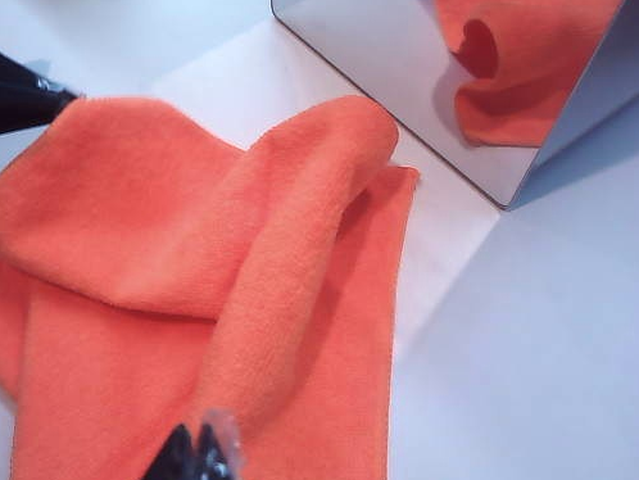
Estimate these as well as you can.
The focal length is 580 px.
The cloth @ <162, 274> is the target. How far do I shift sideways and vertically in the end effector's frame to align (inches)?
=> Left: 1.4 inches, down: 3.3 inches
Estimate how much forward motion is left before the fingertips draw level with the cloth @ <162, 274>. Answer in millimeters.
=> 150 millimeters
